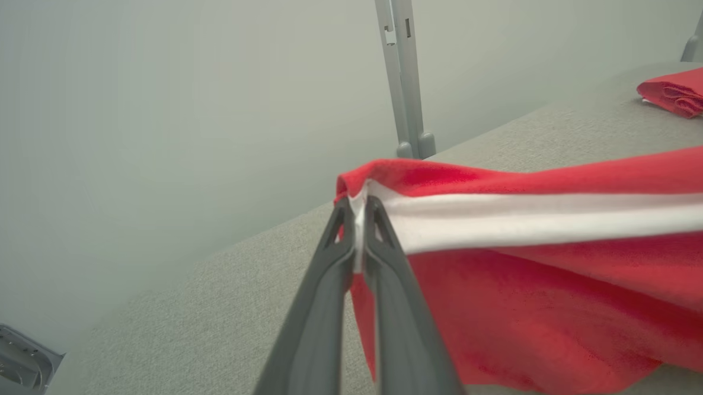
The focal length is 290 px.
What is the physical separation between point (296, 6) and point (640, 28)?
974mm

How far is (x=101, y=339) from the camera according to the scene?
300 millimetres

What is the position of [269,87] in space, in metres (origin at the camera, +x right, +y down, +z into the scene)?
(-0.149, -0.202, 0.521)

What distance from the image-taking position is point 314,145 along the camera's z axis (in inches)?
24.03

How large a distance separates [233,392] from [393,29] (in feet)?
1.981

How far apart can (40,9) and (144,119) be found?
18.9 centimetres

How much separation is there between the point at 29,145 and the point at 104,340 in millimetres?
368

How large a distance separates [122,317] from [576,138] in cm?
59.2

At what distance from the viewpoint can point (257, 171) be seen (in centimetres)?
59.3

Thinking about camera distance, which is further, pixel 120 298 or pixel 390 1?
pixel 120 298

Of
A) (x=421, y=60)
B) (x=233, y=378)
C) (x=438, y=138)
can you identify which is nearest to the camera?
(x=233, y=378)

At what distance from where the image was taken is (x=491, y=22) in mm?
611

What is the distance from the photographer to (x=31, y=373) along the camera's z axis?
54.4 cm

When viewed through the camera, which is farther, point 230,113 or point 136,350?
point 230,113

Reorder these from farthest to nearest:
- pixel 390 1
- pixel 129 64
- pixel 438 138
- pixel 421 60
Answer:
pixel 438 138 → pixel 421 60 → pixel 390 1 → pixel 129 64

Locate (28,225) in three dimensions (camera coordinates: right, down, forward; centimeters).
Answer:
(-58.2, 5.2, 48.1)

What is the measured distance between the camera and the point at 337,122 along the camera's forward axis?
60.3 cm

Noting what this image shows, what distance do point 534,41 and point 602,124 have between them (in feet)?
1.351

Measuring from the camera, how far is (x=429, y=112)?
2.212ft

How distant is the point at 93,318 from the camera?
62.3 cm

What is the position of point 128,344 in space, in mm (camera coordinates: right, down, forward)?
(-225, 150, 282)

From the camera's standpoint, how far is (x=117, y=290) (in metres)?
0.612
